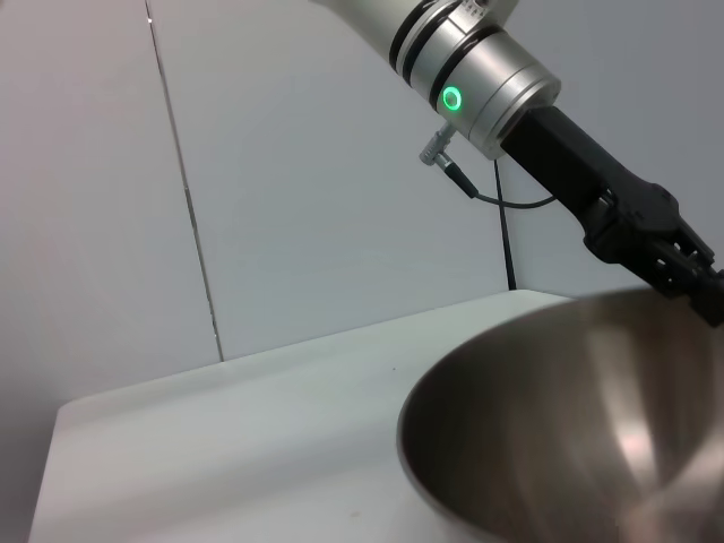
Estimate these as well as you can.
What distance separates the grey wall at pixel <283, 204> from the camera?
about 832 mm

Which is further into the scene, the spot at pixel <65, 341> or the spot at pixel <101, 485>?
the spot at pixel <65, 341>

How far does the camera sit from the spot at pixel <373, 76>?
about 856 mm

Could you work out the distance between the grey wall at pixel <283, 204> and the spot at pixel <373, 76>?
about 197 mm

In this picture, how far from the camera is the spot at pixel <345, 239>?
about 870 mm

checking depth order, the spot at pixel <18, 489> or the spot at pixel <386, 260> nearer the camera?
the spot at pixel <18, 489>

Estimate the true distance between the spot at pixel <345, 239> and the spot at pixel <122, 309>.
about 278 mm

